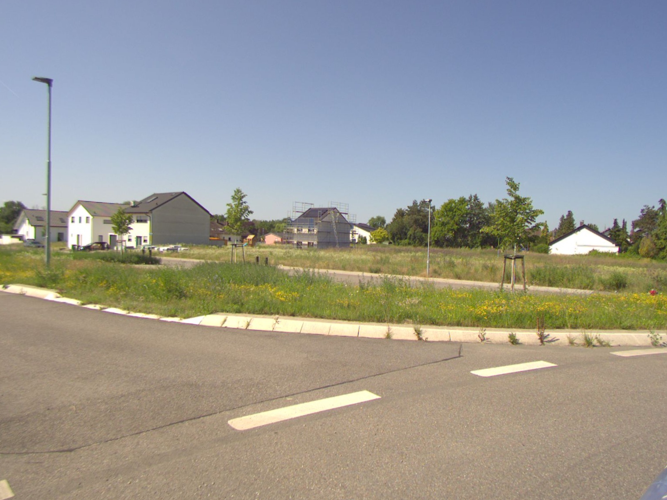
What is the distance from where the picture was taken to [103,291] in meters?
11.6

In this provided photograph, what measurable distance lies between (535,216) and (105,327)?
13366 millimetres

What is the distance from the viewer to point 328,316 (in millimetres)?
8185

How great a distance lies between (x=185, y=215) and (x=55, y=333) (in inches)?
2468

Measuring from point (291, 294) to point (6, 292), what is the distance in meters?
9.08

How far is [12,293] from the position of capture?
12.1 meters

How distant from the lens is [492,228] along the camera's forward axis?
50.5 feet

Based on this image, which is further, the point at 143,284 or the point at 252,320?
the point at 143,284

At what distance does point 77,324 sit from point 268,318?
341 cm

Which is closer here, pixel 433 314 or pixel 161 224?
pixel 433 314

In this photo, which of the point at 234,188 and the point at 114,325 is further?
the point at 234,188

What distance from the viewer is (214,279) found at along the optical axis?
10.5 meters

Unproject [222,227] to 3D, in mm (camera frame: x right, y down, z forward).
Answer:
(-6211, -1216, 24418)

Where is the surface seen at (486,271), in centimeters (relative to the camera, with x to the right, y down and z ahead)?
(985, 135, 2813)

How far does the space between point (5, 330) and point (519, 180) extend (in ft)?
48.6

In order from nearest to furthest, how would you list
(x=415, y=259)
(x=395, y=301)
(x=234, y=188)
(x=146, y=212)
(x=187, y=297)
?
(x=395, y=301) < (x=187, y=297) < (x=234, y=188) < (x=415, y=259) < (x=146, y=212)

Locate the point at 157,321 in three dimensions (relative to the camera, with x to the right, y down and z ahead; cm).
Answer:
(-331, 129, 819)

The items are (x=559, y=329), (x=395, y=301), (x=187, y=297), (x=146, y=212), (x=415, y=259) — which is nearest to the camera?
(x=559, y=329)

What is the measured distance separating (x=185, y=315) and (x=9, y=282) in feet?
32.3

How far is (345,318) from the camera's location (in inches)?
314

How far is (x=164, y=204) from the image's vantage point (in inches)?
2509

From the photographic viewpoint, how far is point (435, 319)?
7838 millimetres

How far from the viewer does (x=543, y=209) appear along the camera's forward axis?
50.6 feet
